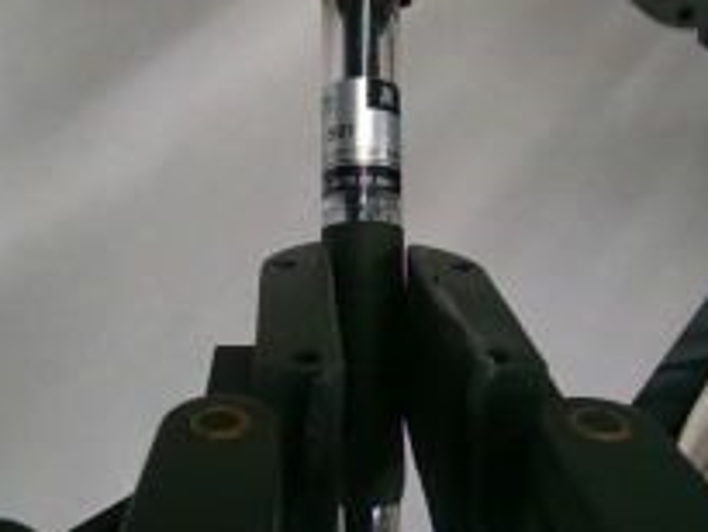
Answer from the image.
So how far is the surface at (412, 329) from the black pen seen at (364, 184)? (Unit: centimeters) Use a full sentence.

The surface at (412, 329) and the black pen seen at (364, 184) sit about 2.0 centimeters from each other.

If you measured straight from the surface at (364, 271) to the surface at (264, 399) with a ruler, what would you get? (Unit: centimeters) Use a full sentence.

The surface at (364, 271) and the surface at (264, 399) sit about 2.6 centimeters from each other.

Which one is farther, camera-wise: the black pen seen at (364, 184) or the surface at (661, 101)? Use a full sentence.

Comparing the surface at (661, 101) and the black pen seen at (364, 184), the more distant object is the surface at (661, 101).

